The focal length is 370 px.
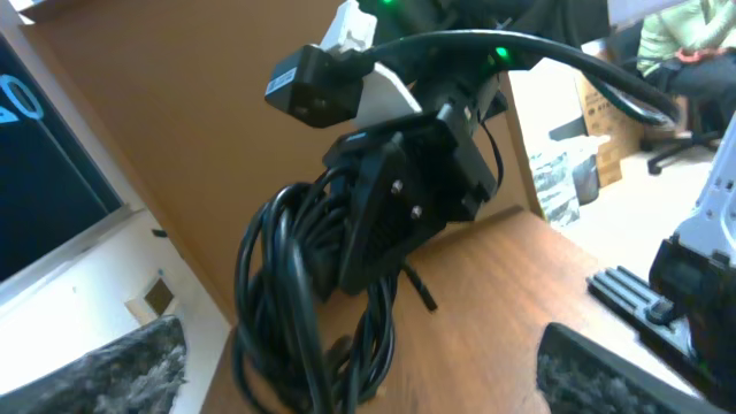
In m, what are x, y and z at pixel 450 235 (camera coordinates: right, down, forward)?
(0.204, 0.068, 0.934)

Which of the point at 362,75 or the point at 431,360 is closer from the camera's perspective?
the point at 362,75

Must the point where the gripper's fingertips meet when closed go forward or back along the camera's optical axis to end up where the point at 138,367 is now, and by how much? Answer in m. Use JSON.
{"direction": "back", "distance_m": 0.022}

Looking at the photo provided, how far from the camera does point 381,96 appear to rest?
22.0 centimetres

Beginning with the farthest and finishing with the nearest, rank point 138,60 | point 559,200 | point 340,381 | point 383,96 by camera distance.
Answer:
1. point 559,200
2. point 138,60
3. point 383,96
4. point 340,381

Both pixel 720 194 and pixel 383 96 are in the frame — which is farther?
pixel 720 194

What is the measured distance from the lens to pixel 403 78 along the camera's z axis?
263 mm

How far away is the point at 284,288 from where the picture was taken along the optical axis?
0.552 ft

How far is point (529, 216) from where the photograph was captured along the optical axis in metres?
0.86

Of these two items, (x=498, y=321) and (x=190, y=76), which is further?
(x=190, y=76)

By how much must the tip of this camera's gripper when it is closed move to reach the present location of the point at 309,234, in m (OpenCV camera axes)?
(-0.029, -0.021, 0.093)

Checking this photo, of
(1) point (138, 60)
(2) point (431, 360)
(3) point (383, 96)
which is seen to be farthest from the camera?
(1) point (138, 60)

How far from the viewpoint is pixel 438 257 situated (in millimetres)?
870

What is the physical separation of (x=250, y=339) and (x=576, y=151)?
2.41 m

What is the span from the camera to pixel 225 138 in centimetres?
81.8

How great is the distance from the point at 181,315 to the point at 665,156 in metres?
2.80

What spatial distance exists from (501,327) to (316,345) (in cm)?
52.4

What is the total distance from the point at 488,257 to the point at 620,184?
6.742 ft

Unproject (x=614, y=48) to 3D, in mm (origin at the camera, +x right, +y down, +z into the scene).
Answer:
(1495, -966, 2243)

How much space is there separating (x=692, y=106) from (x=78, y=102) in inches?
117.51

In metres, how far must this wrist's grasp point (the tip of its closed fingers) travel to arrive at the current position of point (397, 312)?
0.68

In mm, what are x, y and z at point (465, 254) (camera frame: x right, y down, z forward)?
(215, 104, 831)

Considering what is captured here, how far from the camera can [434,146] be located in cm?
21.1

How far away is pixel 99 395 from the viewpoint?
0.06 metres

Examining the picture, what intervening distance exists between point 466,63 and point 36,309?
631 millimetres

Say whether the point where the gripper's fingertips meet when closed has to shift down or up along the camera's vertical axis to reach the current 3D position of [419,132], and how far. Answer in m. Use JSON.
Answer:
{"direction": "up", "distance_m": 0.076}

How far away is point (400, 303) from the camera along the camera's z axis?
77.2 cm
